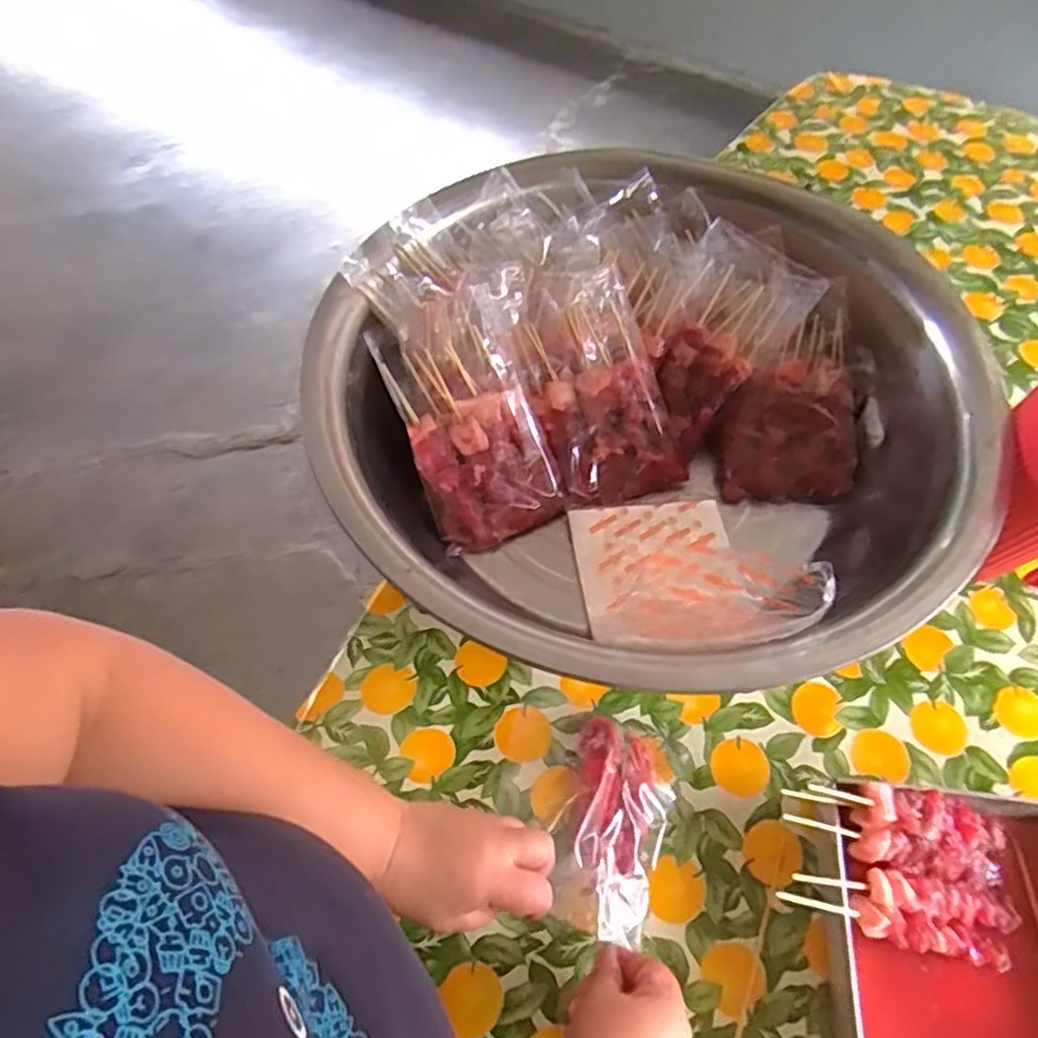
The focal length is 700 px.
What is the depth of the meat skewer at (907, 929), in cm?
50.0
